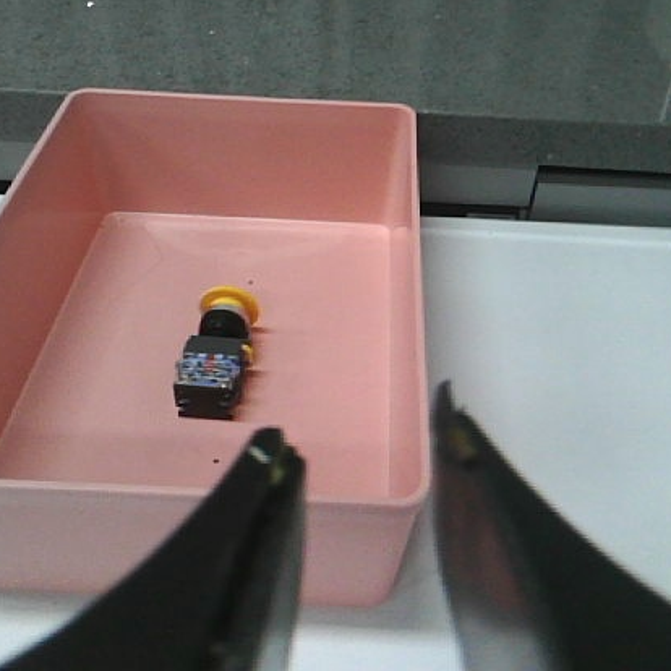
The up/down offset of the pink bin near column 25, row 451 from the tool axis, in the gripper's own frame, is 7.2 inches down.
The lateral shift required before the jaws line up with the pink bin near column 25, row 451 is 7.3 inches to the left.
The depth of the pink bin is 17.5 inches.
